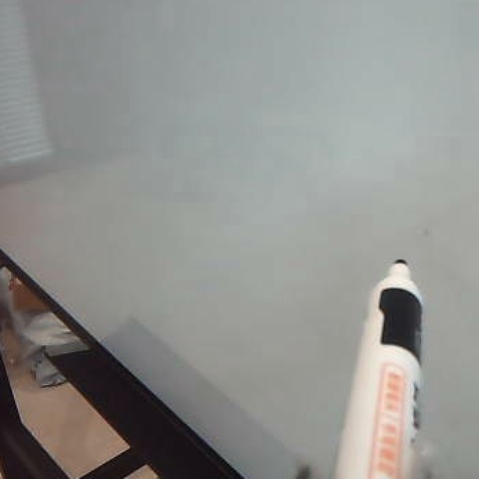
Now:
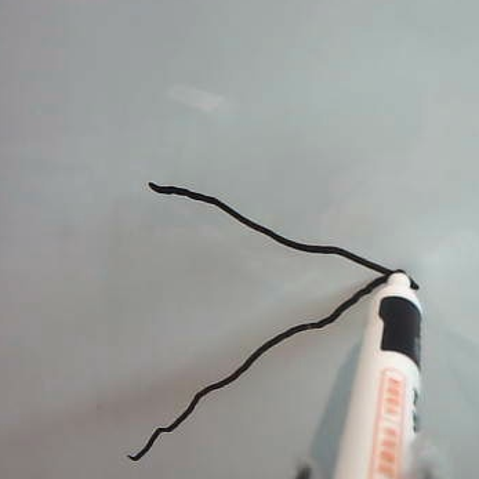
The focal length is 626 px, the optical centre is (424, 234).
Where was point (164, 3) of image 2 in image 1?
out of view
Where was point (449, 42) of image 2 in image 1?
out of view
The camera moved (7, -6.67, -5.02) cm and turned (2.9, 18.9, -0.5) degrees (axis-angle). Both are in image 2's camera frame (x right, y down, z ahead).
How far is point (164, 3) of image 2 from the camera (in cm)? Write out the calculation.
In image 1: out of view, so can't triangulate
Depth by eye ≈ 23.5 cm
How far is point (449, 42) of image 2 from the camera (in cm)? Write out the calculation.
In image 1: out of view, so can't triangulate
Depth by eye ≈ 21.6 cm
